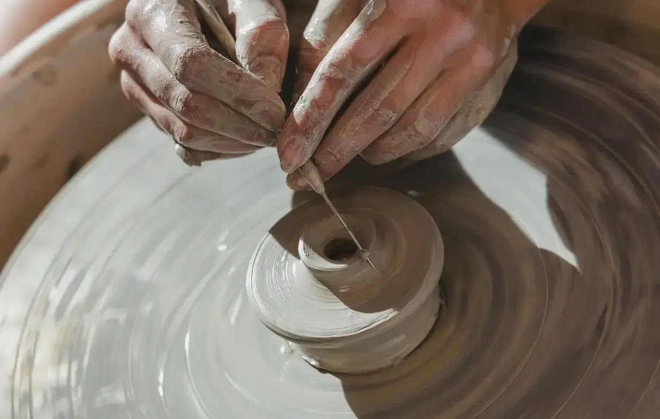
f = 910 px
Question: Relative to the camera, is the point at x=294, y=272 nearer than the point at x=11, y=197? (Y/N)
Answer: Y.

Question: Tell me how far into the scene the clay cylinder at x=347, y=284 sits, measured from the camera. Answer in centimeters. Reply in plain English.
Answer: About 34.8 centimetres.

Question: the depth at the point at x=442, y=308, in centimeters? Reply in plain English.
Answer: Roughly 36.9 centimetres.

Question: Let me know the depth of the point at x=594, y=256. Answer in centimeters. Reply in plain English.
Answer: Approximately 36.3 centimetres.

